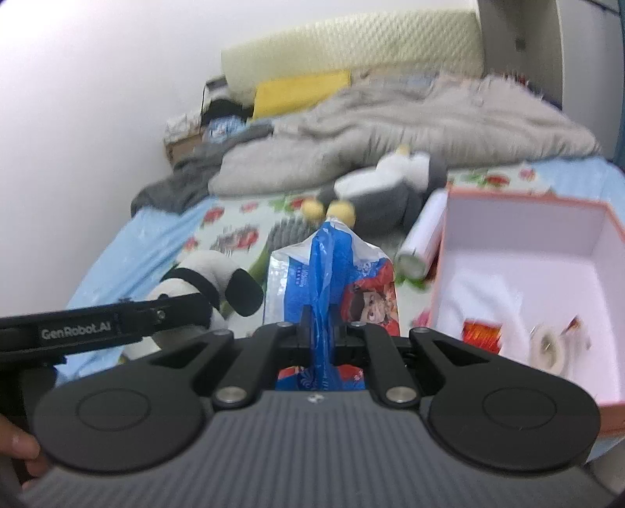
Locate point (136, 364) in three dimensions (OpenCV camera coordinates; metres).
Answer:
(-0.047, 0.032, 0.060)

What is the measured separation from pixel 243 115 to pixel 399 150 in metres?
1.491

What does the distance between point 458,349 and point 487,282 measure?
357 millimetres

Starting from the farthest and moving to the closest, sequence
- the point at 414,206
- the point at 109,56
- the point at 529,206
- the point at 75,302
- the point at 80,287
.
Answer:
the point at 109,56 → the point at 80,287 → the point at 75,302 → the point at 414,206 → the point at 529,206

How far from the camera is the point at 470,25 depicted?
51.87 inches

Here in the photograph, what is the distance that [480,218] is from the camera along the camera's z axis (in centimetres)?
41.8

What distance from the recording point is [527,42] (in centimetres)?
125.9

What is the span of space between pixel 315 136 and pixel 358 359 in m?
0.884

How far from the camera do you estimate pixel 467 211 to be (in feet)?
1.378

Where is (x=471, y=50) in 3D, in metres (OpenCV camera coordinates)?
(1.026, -1.274, 1.417)

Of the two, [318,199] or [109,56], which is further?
[109,56]

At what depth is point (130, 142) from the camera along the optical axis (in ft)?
4.635

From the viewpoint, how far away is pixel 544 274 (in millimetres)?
367

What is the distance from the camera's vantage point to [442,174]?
548 mm

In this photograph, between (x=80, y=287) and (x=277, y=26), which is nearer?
(x=80, y=287)

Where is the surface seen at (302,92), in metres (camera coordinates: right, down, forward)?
(-0.086, -0.907, 1.609)

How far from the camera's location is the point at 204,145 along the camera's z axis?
123.0 cm

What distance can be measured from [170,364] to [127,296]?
2.122 ft

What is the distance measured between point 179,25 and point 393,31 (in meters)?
1.544

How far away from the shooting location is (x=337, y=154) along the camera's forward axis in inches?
27.77

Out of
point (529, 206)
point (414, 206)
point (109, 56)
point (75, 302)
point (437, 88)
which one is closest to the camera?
point (529, 206)

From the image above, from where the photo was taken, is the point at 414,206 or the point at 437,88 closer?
the point at 414,206

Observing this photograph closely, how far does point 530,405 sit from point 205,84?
233.9 cm
